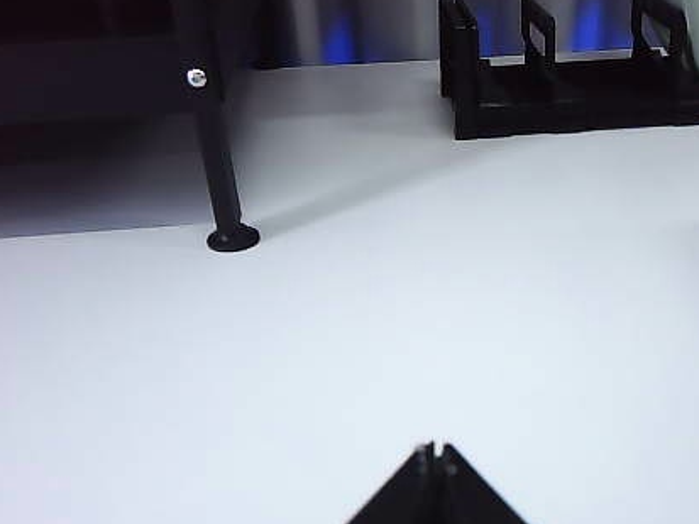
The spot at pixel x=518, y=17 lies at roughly 0.733 m from the camera.
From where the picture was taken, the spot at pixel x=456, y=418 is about 0.293 m away.
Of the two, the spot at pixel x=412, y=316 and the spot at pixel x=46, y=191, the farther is the spot at pixel x=46, y=191.
